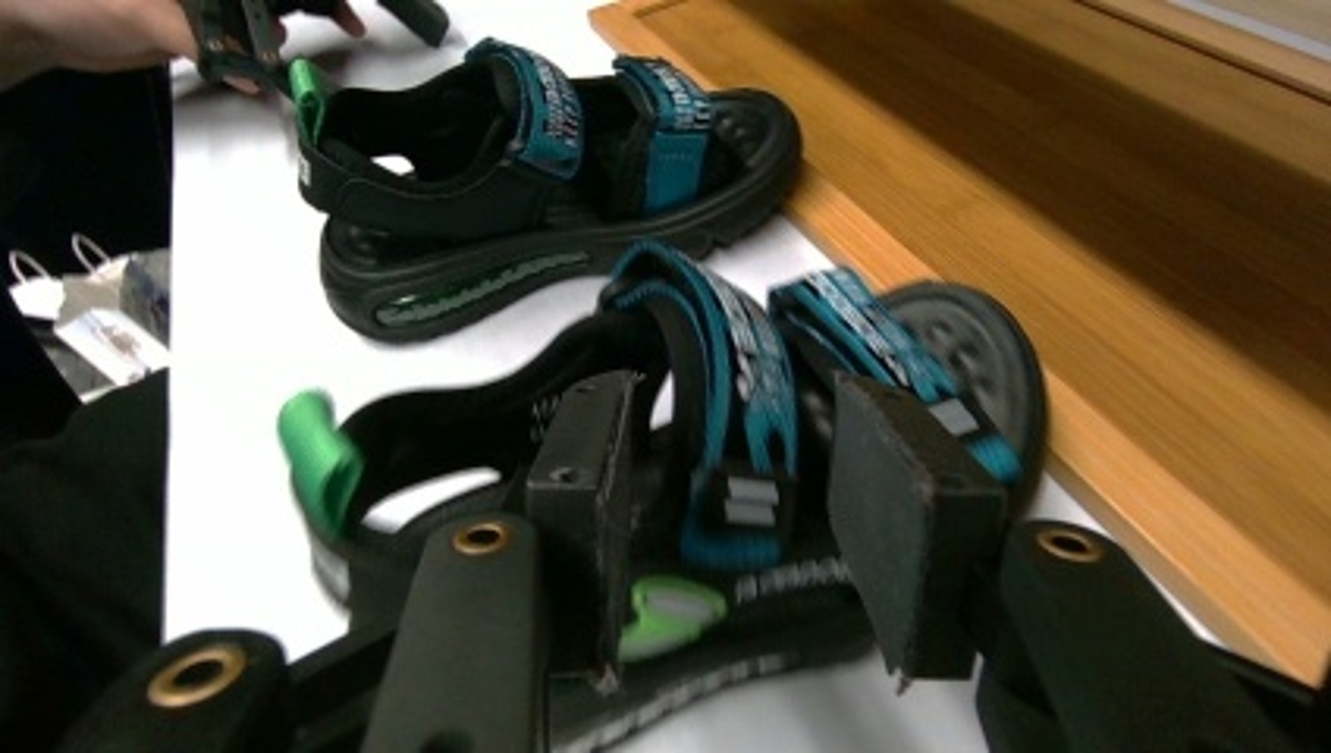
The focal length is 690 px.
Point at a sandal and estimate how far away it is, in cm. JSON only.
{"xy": [566, 167], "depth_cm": 21.5}
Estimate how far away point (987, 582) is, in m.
0.07
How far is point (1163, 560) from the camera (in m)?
0.17
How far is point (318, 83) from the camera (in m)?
0.20
